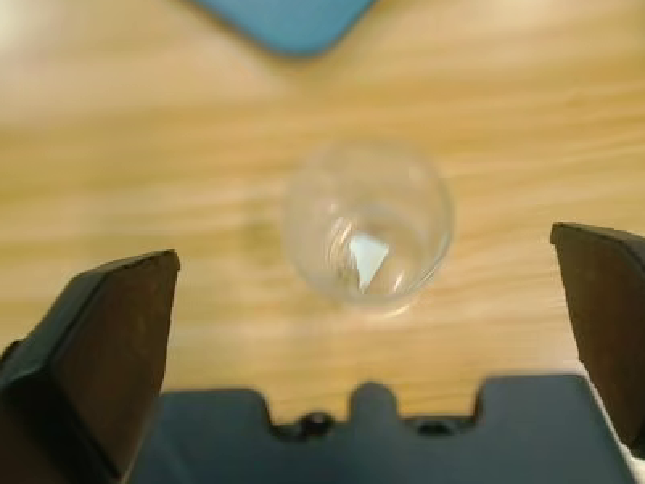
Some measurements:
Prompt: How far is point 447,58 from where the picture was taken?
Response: 0.304 m

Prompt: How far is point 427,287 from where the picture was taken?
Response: 0.267 m

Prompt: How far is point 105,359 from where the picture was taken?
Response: 0.088 m

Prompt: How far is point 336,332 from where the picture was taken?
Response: 0.269 m

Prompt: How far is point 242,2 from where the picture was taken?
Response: 0.338 m

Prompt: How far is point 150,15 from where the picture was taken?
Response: 0.347 m

